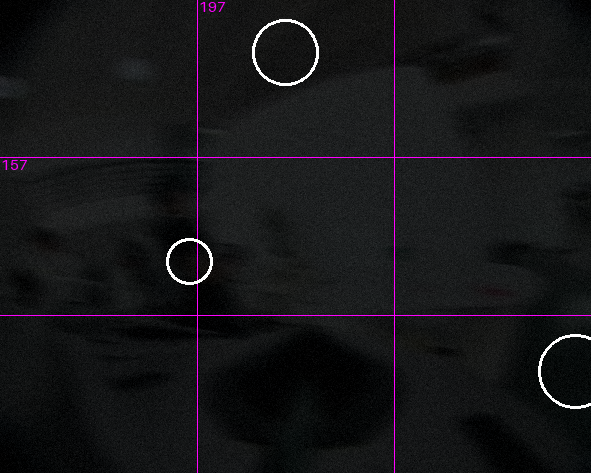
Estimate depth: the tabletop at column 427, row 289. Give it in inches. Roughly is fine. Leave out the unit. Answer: 20
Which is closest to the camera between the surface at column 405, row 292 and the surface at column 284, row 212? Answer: surface at column 405, row 292
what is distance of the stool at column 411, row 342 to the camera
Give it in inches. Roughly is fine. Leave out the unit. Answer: 24
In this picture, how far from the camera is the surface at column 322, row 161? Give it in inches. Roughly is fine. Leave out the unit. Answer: 46
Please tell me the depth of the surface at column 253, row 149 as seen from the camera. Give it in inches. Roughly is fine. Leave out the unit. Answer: 68
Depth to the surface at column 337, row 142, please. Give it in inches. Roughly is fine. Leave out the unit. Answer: 42
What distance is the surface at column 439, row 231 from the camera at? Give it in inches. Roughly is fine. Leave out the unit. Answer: 28
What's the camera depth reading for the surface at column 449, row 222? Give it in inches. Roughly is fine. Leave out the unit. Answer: 26
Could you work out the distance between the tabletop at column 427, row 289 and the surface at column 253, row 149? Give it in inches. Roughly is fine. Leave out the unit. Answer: 78
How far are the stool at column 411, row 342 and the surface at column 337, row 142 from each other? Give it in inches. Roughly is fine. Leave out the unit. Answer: 53
